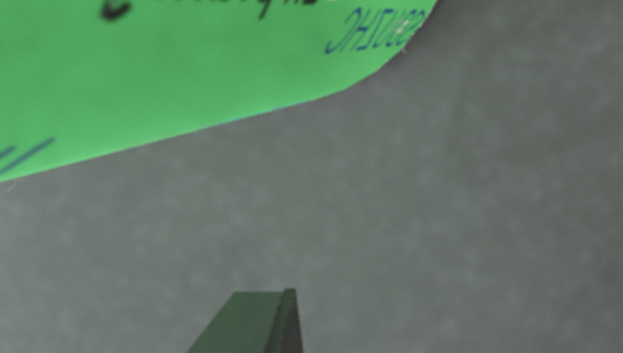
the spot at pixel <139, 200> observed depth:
16.2 centimeters
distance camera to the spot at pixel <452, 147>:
13.2 centimeters
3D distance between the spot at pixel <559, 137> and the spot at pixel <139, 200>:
8.9 centimeters
